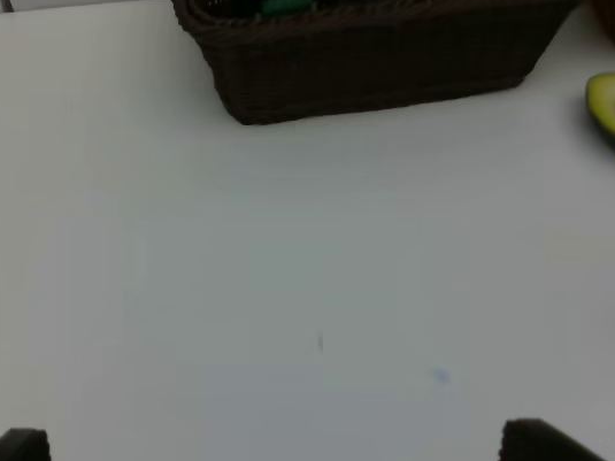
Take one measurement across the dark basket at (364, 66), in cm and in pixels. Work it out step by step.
Actual span ≈ 24.3 cm
Opposite edges: (206, 60), (536, 60)
Span in the image = 536 − 206 = 330 px
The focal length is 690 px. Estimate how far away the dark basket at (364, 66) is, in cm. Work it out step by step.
Distance from the camera = focal length × actual span / span in the image = 690 × 24.3 / 330 = 50.8 cm
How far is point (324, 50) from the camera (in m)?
0.476
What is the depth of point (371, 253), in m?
0.461
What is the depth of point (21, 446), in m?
0.110
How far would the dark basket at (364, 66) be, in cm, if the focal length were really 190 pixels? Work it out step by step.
Distance from the camera = focal length × actual span / span in the image = 190 × 24.3 / 330 = 14.0 cm
